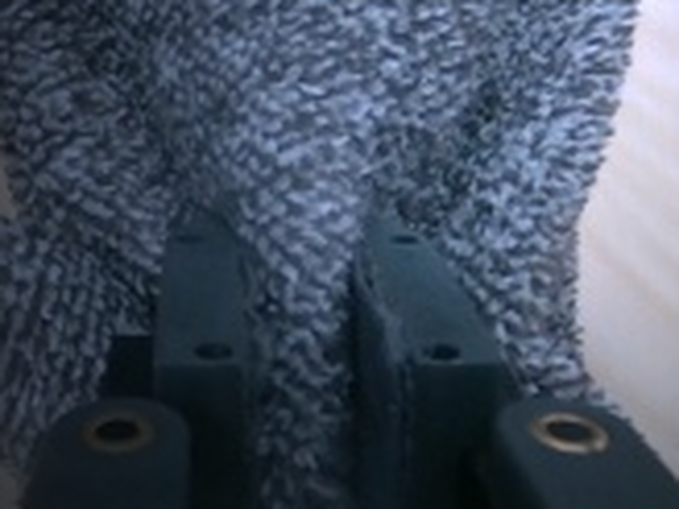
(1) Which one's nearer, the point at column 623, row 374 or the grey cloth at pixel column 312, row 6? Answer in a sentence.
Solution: Of the point at column 623, row 374 and the grey cloth at pixel column 312, row 6, nearest the camera position is the grey cloth at pixel column 312, row 6.
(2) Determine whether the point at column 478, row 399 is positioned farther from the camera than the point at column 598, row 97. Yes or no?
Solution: No
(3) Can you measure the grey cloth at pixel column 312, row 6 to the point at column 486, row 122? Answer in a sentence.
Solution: The vector from the grey cloth at pixel column 312, row 6 to the point at column 486, row 122 has a length of 2.1 cm.
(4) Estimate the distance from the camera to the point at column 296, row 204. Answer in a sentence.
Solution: The z-distance from the camera to the point at column 296, row 204 is 8.4 cm.
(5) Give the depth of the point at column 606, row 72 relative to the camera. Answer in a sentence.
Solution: The z-distance from the camera to the point at column 606, row 72 is 9.6 cm.
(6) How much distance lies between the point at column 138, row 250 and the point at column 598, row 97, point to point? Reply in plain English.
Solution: Straight-line distance, the point at column 138, row 250 to the point at column 598, row 97: 4.9 cm.
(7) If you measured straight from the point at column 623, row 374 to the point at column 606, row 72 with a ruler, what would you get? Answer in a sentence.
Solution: The straight-line distance between the point at column 623, row 374 and the point at column 606, row 72 is 11.8 cm.
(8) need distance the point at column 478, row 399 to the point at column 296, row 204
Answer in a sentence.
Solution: A straight line from the point at column 478, row 399 to the point at column 296, row 204 would be 2.6 cm long.
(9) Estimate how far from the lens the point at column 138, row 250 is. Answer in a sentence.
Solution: In camera coordinates, the point at column 138, row 250 has a depth of 8.6 cm.
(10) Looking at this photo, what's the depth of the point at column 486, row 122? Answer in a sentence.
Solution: The point at column 486, row 122 sits 9.4 cm from the camera.
